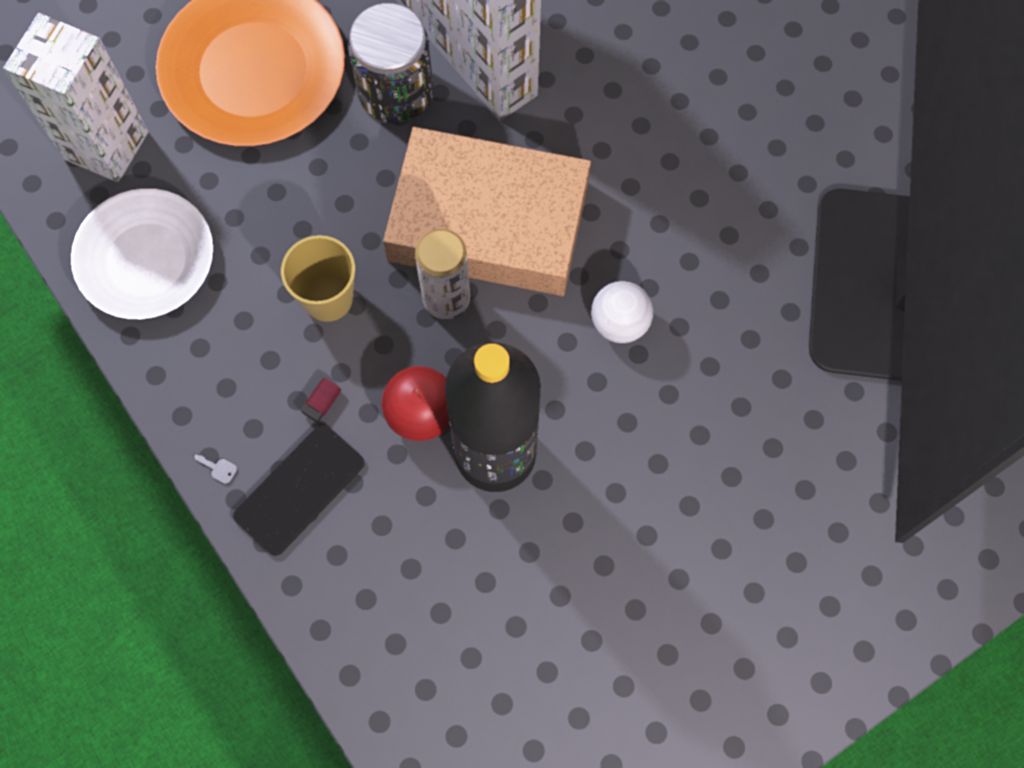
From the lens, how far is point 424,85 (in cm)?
157.0

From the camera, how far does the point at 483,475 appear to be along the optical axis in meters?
1.422

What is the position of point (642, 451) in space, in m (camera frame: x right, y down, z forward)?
(0.140, 0.073, 1.501)

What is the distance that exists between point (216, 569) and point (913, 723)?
3.469 feet

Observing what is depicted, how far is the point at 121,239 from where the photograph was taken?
1.571 m

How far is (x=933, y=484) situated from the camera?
126.4 centimetres

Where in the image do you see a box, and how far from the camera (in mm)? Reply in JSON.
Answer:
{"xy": [77, 96], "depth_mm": 1429}

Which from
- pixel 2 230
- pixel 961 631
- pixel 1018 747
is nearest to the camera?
pixel 961 631

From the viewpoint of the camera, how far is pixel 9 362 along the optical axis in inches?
86.79

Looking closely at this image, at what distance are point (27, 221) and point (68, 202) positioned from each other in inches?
1.97

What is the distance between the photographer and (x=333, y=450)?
149.2 centimetres

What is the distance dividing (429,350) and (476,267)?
105 millimetres

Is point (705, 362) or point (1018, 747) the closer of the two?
point (705, 362)

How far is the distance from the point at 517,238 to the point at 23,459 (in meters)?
1.034

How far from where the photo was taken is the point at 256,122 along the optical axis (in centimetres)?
161.1

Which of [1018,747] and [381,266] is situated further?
[1018,747]

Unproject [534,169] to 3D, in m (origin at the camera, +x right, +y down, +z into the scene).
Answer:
(0.025, -0.237, 1.539)

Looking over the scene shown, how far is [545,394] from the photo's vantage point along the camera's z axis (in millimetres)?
1520

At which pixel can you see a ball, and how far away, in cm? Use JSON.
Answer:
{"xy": [622, 312], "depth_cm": 148.0}
